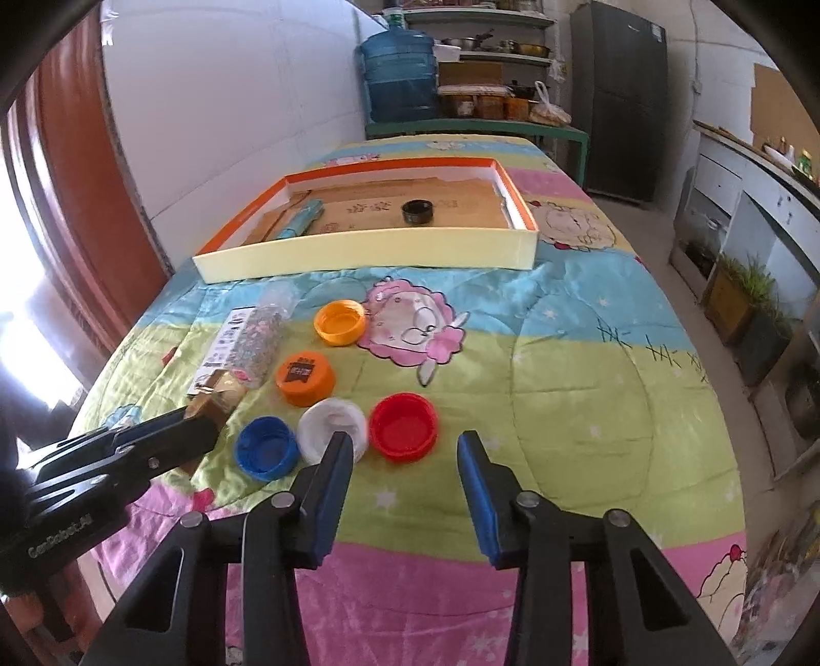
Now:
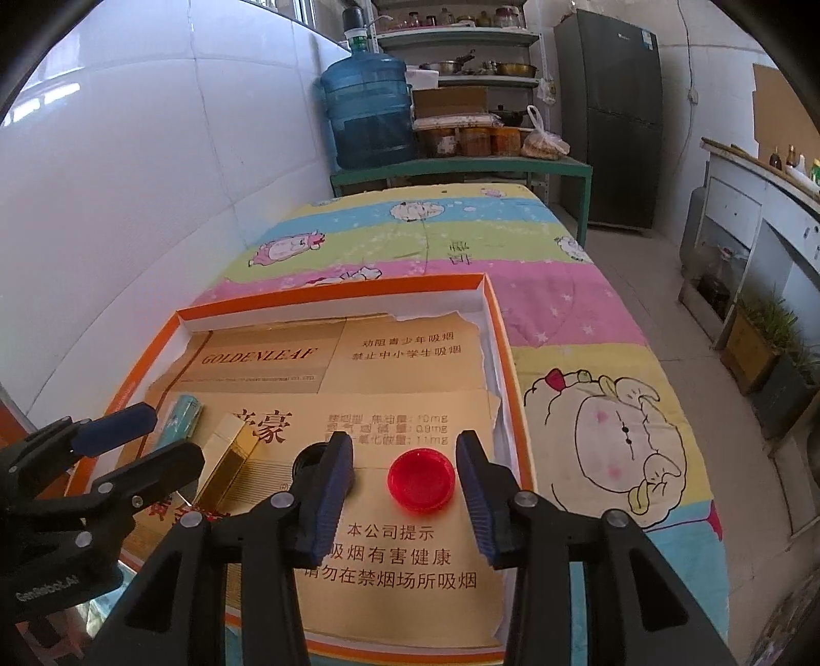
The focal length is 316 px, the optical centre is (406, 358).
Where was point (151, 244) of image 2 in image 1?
[254, 141]
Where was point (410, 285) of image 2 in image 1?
[453, 162]
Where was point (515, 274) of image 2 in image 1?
[514, 172]
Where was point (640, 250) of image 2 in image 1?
[637, 219]
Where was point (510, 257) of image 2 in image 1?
[511, 167]
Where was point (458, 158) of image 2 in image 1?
[475, 119]
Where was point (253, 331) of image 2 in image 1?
[348, 187]
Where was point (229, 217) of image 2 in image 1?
[301, 139]
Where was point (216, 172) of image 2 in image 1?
[294, 105]
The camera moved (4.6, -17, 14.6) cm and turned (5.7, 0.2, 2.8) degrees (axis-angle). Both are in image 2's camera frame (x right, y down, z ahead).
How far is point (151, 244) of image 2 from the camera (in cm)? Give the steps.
In image 1: (254, 141)
Lens distortion: too large to triangulate
Estimated depth ≈ 28.0 cm
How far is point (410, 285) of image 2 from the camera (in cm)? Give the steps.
In image 1: (453, 162)
Lens distortion: too large to triangulate
Estimated depth ≈ 23.4 cm
